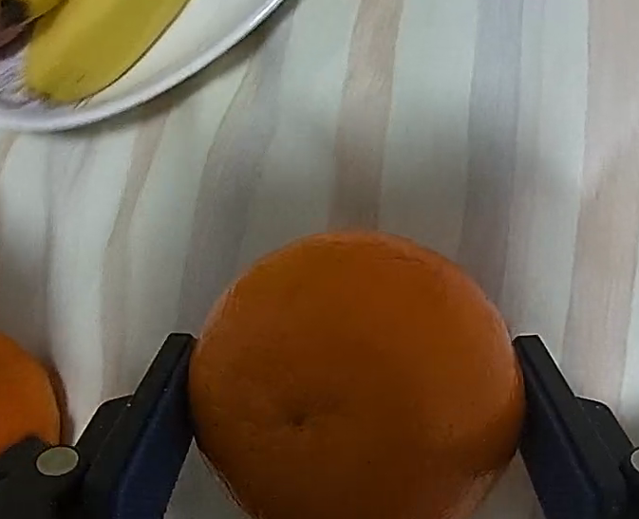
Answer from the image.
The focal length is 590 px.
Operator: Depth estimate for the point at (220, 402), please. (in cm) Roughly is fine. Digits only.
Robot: 9
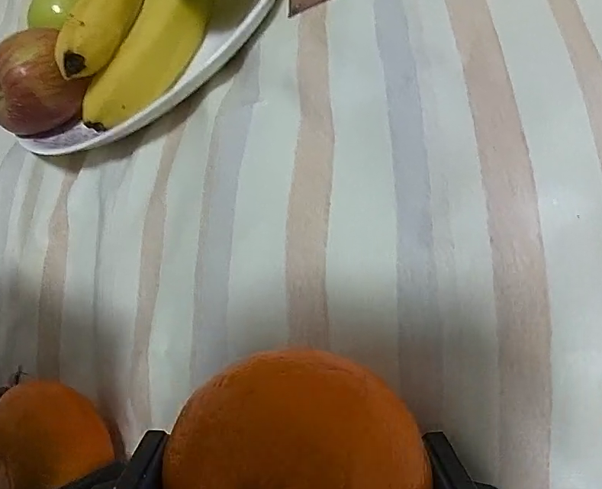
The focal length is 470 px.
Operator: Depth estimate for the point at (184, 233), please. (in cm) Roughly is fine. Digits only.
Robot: 18
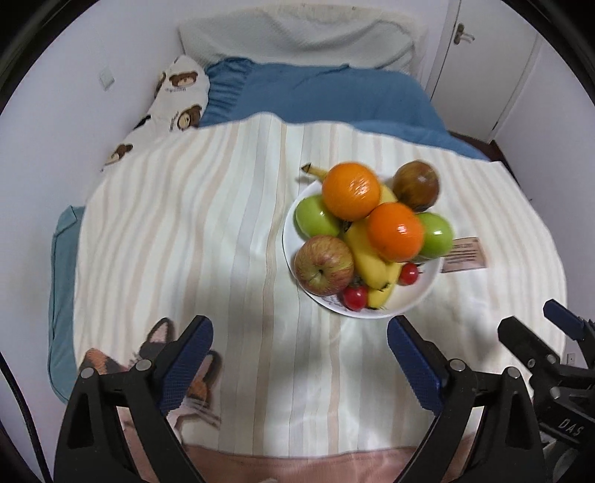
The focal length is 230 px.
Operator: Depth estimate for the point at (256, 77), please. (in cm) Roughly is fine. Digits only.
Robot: 97
